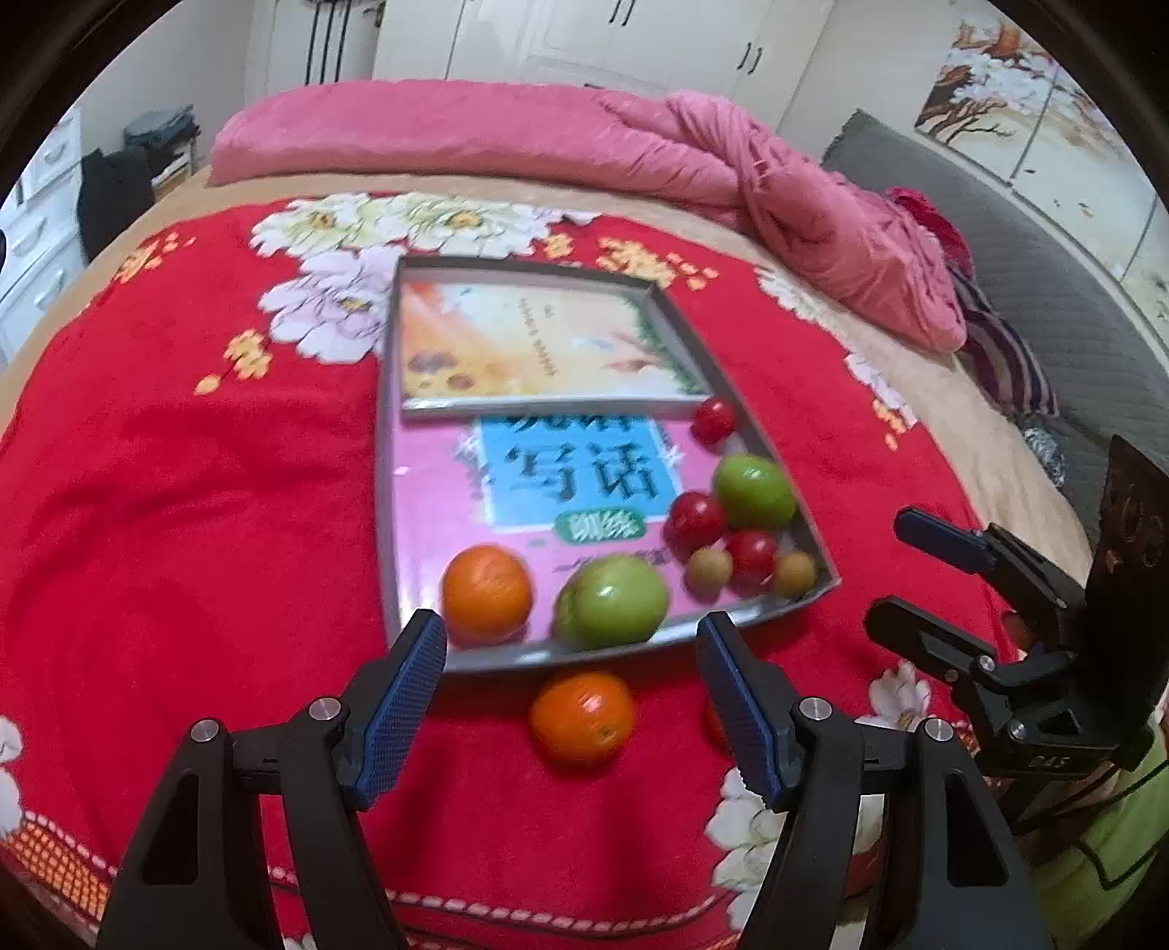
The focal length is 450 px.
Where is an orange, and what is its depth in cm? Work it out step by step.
Position in the image: (484, 582)
Opposite edges: (487, 544), (487, 644)
Span in pixels = 644 − 544 = 100 px
True span ≈ 3.9 cm
Depth = focal length × true span / span in pixels = 450 × 3.9 / 100 = 17.6 cm
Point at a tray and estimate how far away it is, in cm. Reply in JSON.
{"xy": [457, 483], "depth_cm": 22.3}
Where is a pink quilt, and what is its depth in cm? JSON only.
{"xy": [692, 150], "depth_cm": 61.2}
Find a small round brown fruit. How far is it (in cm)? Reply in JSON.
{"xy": [793, 582], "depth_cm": 21.6}
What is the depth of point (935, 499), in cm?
33.8
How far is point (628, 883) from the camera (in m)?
0.138
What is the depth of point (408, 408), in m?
0.229
